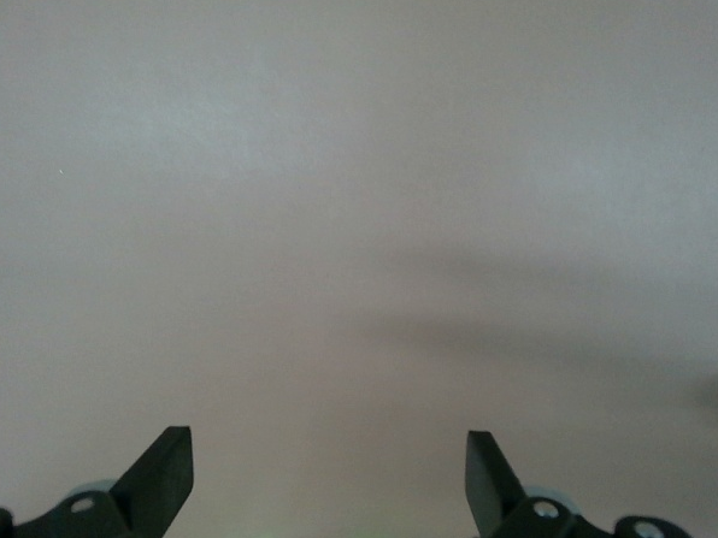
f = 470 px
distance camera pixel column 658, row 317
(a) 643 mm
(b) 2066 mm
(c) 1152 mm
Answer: a
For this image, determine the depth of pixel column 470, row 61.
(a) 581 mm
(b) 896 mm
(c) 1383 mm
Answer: a
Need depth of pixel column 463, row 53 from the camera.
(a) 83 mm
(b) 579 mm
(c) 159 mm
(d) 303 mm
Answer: b
